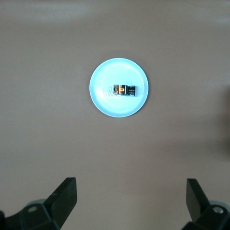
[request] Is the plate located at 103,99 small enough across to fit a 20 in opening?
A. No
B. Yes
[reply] B
